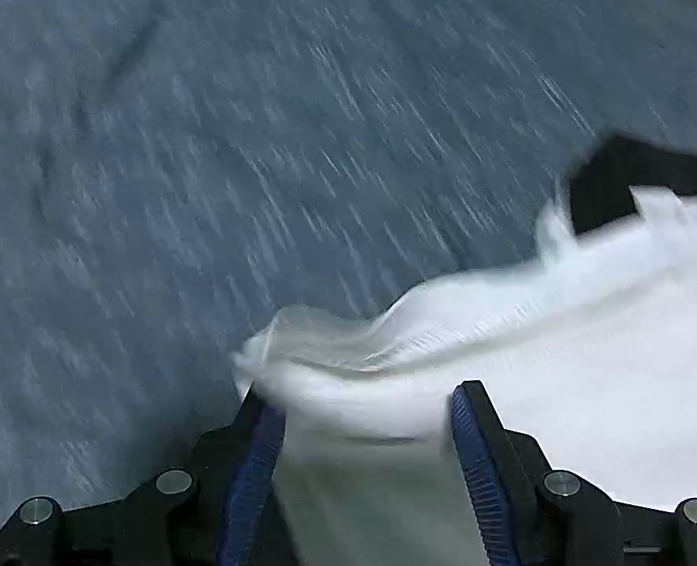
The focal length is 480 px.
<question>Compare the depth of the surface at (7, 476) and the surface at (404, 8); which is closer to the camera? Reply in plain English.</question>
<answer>Of the two, the surface at (7, 476) and the surface at (404, 8), the one nearest the camera is the surface at (7, 476).</answer>
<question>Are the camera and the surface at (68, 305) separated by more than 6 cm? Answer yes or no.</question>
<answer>yes</answer>
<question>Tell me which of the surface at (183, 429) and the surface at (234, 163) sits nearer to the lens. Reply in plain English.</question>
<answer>The nearer to the camera, of the surface at (183, 429) and the surface at (234, 163), is the surface at (183, 429).</answer>
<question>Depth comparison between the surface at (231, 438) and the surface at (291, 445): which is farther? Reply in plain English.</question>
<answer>For the surface at (231, 438) versus the surface at (291, 445), the deeper object is the surface at (291, 445).</answer>
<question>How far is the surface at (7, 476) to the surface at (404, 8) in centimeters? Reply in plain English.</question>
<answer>distance from the surface at (7, 476) to the surface at (404, 8) is roughly 30.6 cm</answer>
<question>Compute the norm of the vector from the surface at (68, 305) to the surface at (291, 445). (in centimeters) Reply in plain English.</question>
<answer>The 3D distance between the surface at (68, 305) and the surface at (291, 445) comes to 7.4 cm.</answer>
